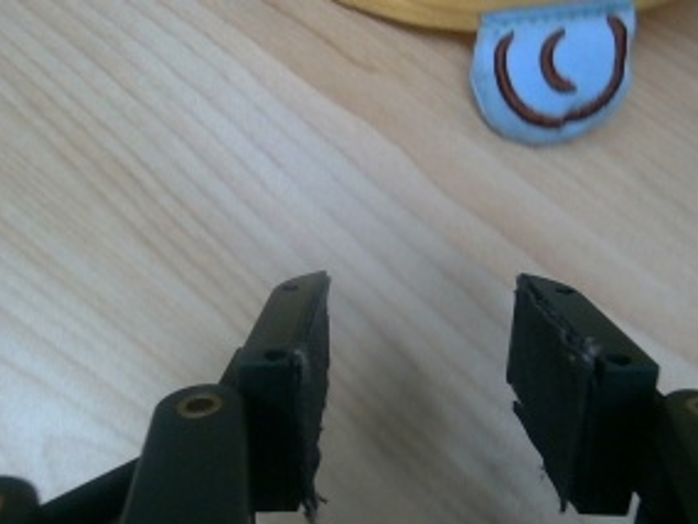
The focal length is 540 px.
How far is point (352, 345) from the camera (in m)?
0.133
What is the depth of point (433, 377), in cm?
13.2
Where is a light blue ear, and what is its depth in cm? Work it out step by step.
Location: (551, 77)
Endpoints: (472, 78), (629, 69)
Span in pixels = √((629 - 472)² + (78 - 69)²) = 157 px
Physical span ≈ 4.2 cm
Distance = focal length × physical span / span in pixels = 540 × 4.2 / 157 = 14.4 cm
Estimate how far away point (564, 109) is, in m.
0.148
